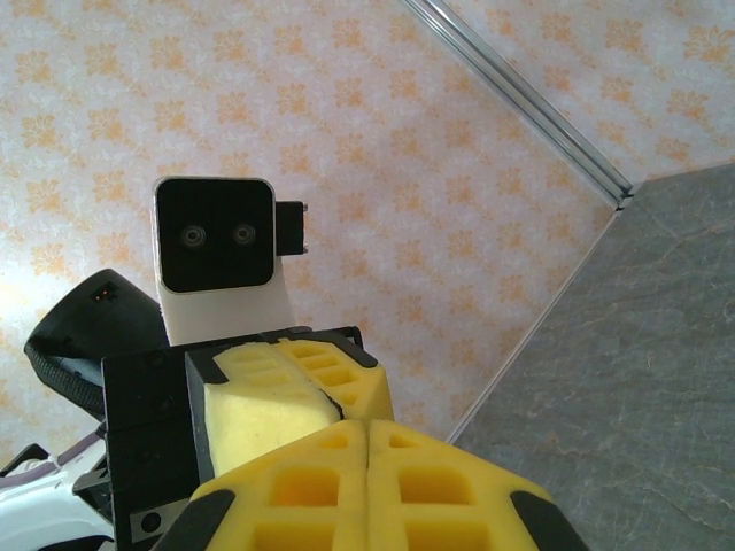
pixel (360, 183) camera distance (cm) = 74.1
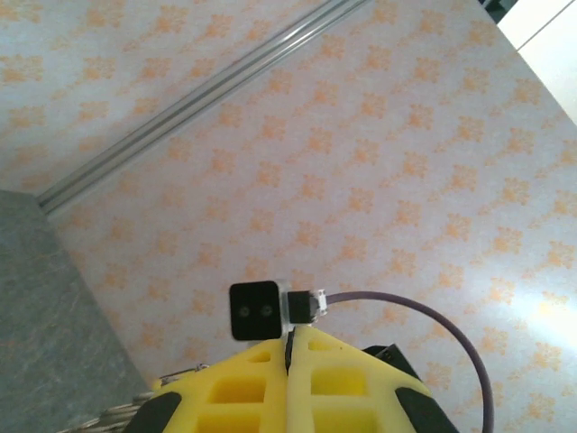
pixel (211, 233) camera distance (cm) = 70.5
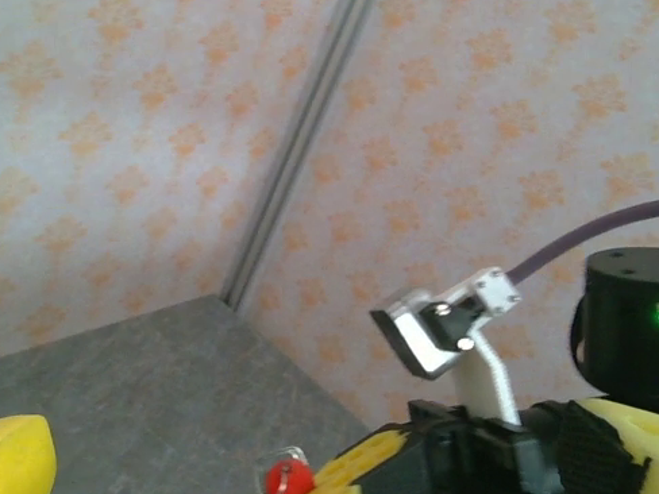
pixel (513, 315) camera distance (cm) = 69.8
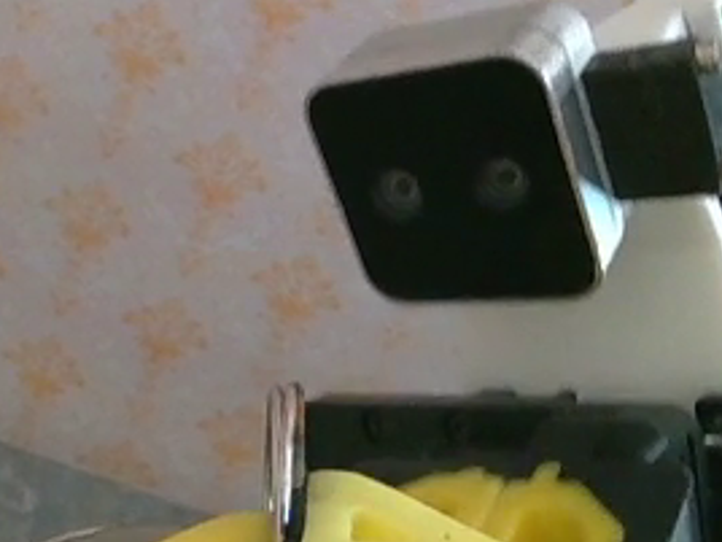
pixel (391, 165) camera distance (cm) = 17.0
